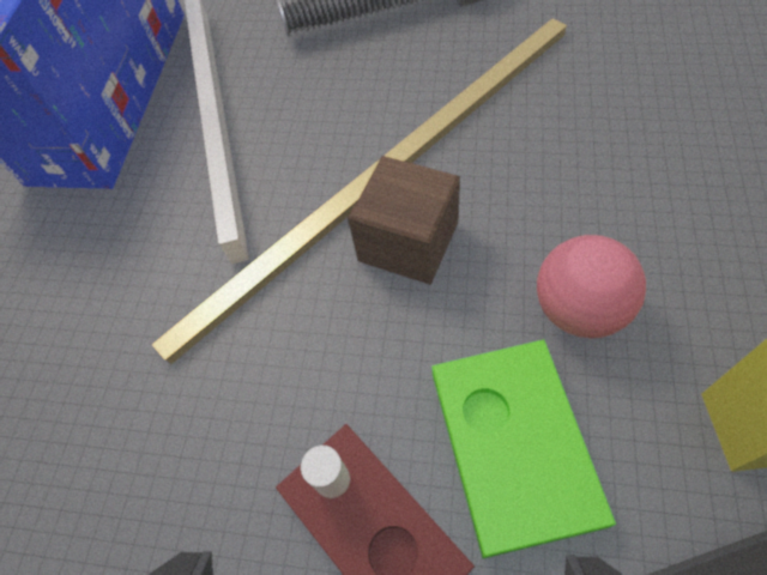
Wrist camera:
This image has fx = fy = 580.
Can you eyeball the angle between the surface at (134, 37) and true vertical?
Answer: Approx. 0 degrees
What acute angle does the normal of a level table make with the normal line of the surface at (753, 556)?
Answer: Approx. 0 degrees
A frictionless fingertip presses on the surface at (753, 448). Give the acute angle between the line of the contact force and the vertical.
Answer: Approx. 90 degrees
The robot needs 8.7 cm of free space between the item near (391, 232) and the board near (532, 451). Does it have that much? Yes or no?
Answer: No
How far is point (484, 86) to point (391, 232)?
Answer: Approx. 12.1 cm
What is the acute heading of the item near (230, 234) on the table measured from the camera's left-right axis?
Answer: Approx. 75 degrees
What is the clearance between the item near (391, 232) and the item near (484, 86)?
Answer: Approx. 0.9 cm
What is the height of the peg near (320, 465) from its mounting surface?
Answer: Approx. 2.2 cm
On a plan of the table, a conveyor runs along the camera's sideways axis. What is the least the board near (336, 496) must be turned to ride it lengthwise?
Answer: Approx. 48 degrees
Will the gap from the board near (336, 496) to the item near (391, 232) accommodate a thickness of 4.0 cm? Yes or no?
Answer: Yes
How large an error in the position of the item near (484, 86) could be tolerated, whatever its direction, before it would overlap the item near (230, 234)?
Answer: Approx. 0.7 cm
